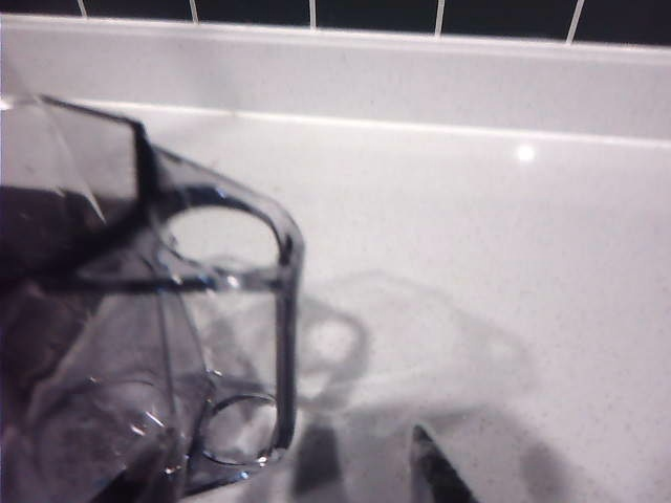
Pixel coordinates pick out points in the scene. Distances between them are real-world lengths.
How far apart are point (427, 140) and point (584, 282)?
0.457 feet

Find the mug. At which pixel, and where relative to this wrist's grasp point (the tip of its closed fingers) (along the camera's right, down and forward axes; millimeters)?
(157, 346), offset (-60, -1, 84)

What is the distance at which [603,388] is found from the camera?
6.71 inches

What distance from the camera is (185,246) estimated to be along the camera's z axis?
0.229 m

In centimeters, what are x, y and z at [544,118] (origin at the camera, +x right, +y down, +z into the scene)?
(12.9, -8.3, 30.5)

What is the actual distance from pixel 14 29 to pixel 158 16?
0.335ft

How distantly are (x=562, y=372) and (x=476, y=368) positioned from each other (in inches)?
1.22

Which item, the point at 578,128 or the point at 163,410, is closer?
the point at 163,410

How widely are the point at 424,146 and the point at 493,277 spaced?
121mm

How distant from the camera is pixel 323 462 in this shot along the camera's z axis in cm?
15.1

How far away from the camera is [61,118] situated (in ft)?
0.386

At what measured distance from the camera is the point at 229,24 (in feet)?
1.003

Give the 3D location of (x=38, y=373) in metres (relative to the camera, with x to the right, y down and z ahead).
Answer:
(-0.108, 0.044, 0.170)

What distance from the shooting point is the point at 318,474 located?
148 millimetres

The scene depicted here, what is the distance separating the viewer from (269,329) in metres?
0.191

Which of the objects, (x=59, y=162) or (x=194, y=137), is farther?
(x=194, y=137)

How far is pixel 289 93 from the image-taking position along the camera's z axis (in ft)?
1.047

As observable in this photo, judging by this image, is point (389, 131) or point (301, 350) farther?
point (389, 131)
